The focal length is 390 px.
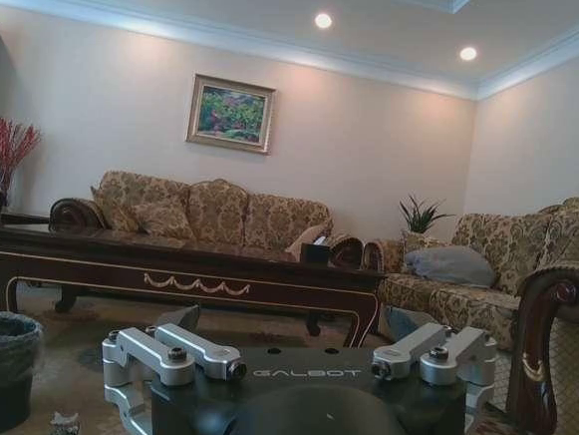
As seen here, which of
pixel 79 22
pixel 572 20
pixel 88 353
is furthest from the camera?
pixel 79 22

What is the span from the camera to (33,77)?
3.24 meters

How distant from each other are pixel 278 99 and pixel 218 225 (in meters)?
1.35

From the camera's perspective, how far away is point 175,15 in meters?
3.46

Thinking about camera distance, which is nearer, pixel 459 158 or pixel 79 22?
pixel 79 22

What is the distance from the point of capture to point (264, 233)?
10.787 ft

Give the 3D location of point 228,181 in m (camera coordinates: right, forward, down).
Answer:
(-0.562, 3.576, -0.333)

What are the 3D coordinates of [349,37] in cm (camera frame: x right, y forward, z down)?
(53.3, 352.8, -161.4)

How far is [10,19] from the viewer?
3.21m

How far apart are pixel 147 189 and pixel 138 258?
1758 mm

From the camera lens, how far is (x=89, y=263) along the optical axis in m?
1.50

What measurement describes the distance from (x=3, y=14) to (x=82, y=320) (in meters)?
2.89

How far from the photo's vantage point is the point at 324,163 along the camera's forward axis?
12.330ft

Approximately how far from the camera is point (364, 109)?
3848 millimetres

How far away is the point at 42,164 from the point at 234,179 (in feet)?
5.43

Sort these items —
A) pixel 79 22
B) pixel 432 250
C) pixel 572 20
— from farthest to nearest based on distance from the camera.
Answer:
pixel 79 22, pixel 572 20, pixel 432 250

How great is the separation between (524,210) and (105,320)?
10.456 feet

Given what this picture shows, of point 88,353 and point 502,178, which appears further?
point 502,178

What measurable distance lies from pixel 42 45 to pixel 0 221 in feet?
6.19

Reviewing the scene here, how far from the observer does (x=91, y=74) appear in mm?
3343

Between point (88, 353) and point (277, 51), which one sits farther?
point (277, 51)

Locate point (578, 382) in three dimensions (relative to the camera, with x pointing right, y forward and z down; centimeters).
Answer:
(95.2, 130.2, 54.5)

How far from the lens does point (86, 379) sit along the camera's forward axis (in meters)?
1.33
